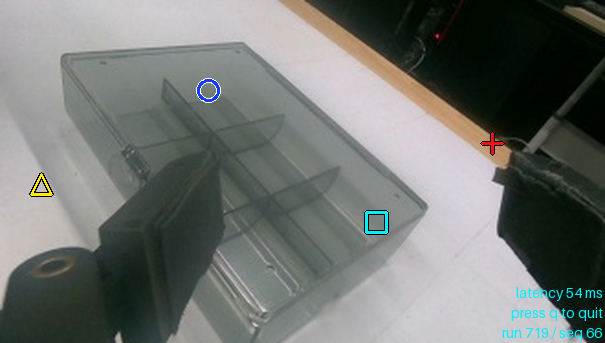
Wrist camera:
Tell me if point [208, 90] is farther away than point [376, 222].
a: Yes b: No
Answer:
a: Yes
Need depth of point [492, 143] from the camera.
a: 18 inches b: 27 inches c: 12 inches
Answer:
a: 18 inches
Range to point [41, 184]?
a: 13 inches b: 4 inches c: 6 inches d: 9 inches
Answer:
d: 9 inches
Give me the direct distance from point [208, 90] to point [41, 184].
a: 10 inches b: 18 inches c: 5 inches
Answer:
c: 5 inches
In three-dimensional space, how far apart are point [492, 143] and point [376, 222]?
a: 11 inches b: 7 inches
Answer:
a: 11 inches
